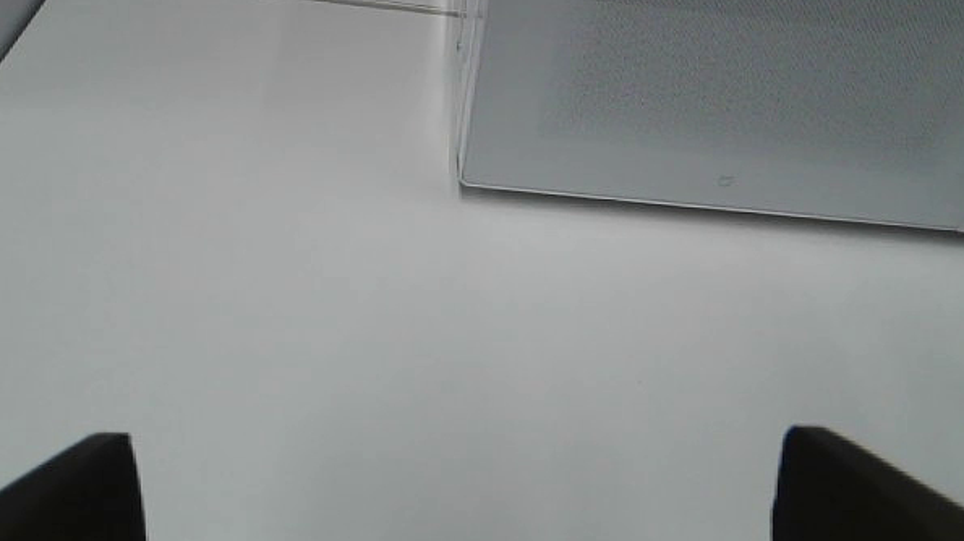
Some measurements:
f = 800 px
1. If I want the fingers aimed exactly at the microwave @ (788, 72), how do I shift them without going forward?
Right by 0.180 meters, then up by 0.023 meters
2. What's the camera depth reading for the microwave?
Roughly 0.435 meters
